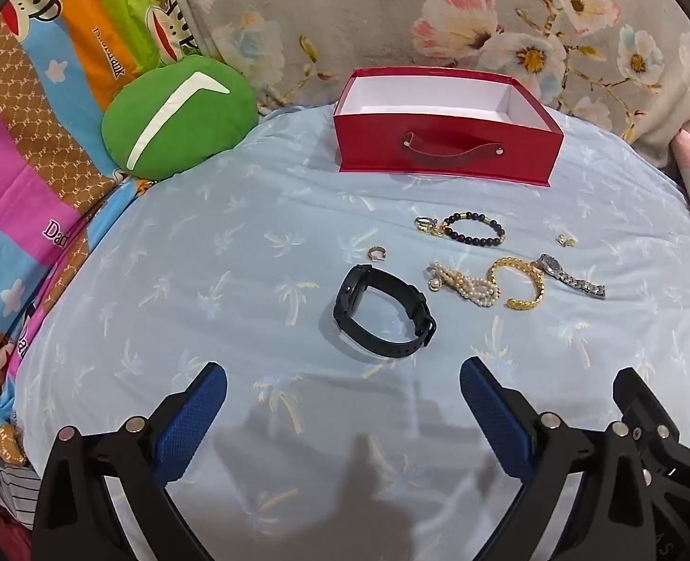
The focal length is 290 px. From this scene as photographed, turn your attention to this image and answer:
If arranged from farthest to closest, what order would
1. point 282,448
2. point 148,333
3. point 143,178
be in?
point 143,178
point 148,333
point 282,448

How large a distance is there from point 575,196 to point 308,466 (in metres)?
0.48

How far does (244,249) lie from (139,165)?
0.38m

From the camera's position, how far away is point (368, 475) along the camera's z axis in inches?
6.18

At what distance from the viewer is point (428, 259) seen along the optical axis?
0.27m

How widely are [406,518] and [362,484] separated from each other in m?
0.04

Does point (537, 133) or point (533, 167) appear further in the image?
point (533, 167)

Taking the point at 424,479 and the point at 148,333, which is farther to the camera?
the point at 148,333

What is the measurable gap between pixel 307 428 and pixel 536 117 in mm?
527

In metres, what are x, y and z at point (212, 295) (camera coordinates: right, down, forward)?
(-0.135, 0.015, 0.272)

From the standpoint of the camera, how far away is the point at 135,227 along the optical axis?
38.6 cm

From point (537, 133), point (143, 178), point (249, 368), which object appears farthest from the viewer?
point (143, 178)

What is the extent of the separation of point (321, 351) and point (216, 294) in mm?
128

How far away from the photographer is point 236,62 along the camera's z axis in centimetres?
49.9

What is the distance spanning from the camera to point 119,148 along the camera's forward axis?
40.7cm

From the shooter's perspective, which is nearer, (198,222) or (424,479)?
(424,479)

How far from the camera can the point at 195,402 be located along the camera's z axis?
0.266 ft

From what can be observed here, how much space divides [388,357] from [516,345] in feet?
0.35

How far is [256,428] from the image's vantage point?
0.18m

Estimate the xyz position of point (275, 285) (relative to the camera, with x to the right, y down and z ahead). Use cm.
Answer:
(-6.7, 0.5, 27.2)

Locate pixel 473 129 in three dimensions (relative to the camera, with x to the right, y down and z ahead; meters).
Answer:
(0.165, -0.192, 0.306)

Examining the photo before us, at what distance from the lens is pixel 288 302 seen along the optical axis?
0.26 m

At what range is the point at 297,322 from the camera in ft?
0.80
